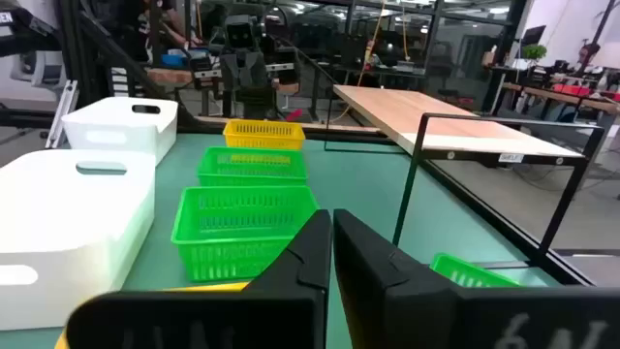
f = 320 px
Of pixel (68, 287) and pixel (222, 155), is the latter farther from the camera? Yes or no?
yes
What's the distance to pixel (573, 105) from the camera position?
2.72 m
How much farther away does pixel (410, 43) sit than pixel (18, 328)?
3.92 m
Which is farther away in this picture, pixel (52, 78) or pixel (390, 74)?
pixel (390, 74)
